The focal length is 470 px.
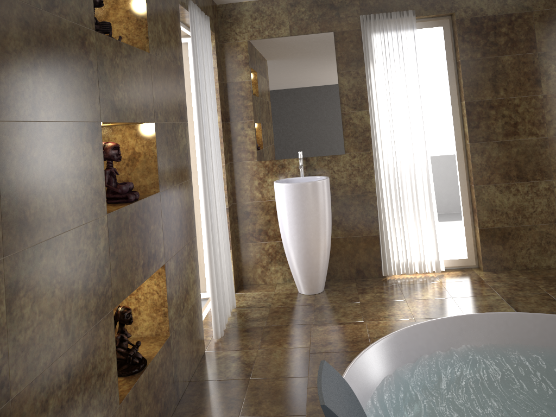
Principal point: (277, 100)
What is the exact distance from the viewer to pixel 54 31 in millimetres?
1552

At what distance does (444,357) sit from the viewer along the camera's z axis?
2.45 meters

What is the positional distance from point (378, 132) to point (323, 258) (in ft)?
3.75

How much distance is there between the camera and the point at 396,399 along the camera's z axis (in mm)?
2110

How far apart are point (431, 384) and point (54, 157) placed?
198cm

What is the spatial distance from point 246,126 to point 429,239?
1.82 m

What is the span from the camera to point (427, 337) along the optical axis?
8.30ft

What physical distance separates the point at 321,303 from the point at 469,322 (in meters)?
1.21

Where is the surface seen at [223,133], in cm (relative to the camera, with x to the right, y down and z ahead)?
(-46, 29, 404)

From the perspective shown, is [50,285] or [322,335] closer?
[50,285]

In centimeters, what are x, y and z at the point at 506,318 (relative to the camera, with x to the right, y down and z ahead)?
(126, 121, 260)

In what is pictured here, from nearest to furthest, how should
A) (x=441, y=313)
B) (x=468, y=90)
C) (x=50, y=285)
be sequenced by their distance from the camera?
(x=50, y=285)
(x=441, y=313)
(x=468, y=90)

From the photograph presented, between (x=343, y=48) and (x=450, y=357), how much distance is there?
2479 mm

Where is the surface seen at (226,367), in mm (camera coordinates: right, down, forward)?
(-297, 1533, 2691)

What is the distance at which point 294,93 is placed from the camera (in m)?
4.13

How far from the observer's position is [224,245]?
350cm

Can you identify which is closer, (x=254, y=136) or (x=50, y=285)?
(x=50, y=285)

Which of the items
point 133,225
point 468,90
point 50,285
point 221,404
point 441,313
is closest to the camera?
point 50,285

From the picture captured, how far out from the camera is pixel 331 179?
13.4 feet

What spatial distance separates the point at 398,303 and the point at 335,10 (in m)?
2.41

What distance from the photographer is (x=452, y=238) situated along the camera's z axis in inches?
203

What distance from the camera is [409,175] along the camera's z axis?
3971mm

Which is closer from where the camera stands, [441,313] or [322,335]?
[322,335]
